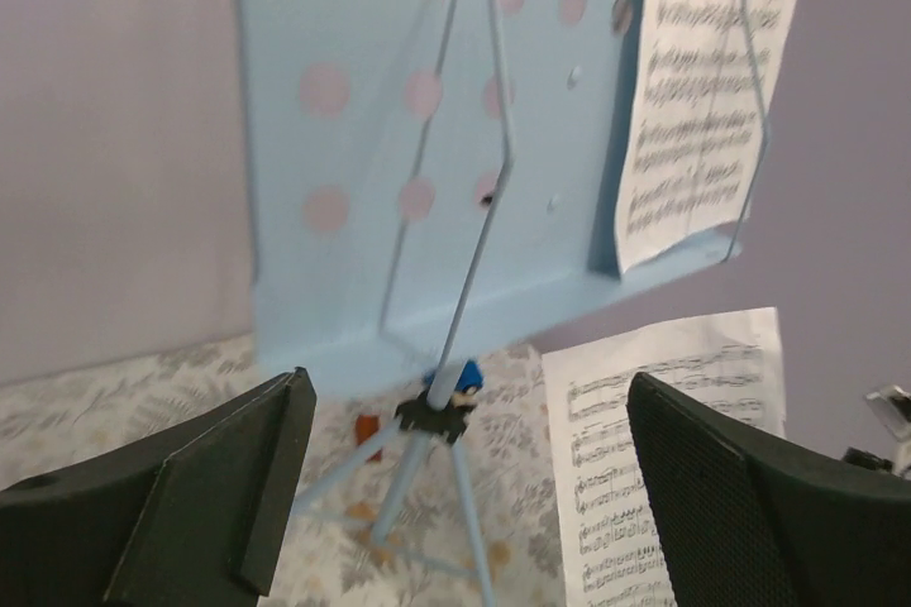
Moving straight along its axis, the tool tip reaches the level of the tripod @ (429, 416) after 14.8 centimetres.
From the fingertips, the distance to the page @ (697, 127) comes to 31.3 centimetres.
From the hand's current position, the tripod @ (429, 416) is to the left.
